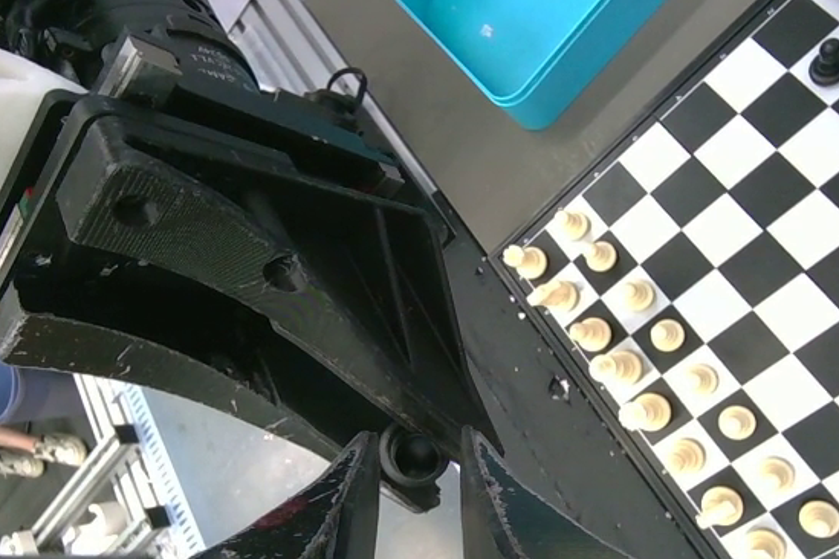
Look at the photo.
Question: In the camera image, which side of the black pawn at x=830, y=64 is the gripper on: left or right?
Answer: left

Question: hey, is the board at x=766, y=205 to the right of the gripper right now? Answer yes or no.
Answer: yes

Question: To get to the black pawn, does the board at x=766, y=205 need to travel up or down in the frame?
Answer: up

